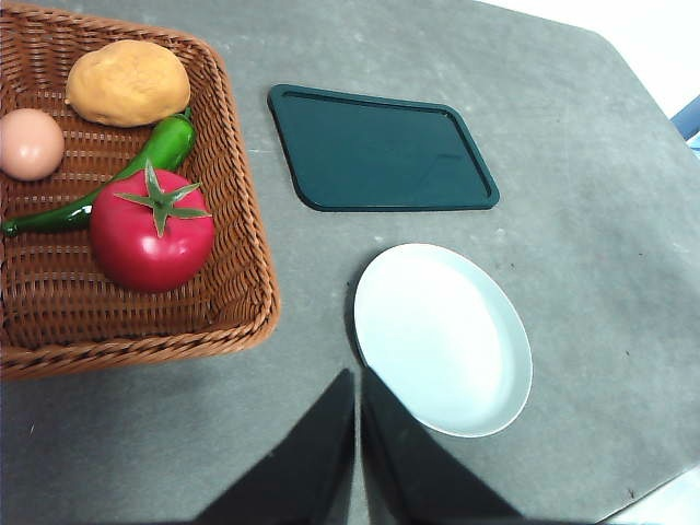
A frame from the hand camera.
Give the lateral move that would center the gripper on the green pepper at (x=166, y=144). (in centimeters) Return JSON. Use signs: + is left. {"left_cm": 15.4}
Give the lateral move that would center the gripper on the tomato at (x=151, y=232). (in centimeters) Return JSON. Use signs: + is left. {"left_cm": 13.0}
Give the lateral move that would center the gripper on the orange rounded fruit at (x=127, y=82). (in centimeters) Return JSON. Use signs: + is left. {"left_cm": 17.6}
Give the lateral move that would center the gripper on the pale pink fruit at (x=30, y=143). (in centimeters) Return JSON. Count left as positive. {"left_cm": 22.6}
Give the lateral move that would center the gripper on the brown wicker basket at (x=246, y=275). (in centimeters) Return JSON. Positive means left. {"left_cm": 8.1}
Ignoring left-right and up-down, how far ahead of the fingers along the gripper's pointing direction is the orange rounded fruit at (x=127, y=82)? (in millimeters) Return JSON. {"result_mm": 297}
